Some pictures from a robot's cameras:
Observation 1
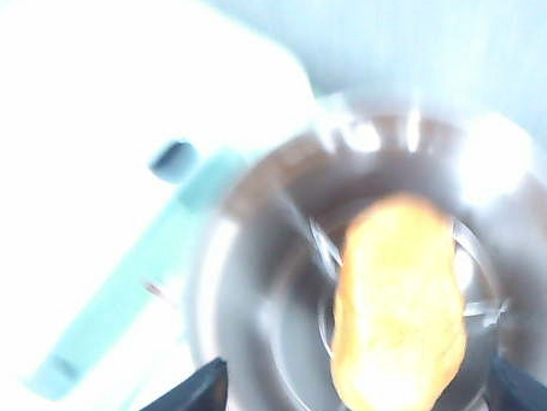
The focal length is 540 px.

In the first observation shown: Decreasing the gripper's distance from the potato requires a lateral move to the right.
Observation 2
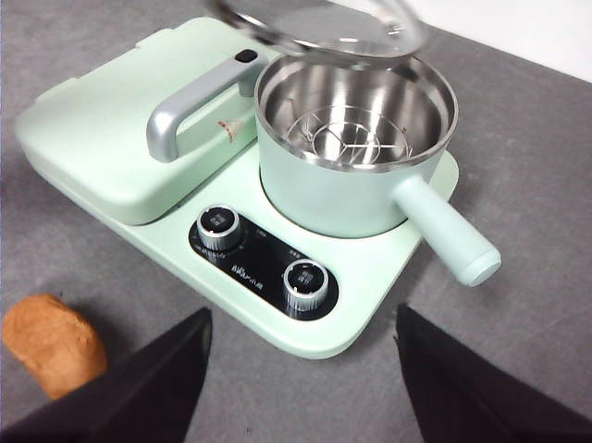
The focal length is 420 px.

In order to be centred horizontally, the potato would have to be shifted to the right.
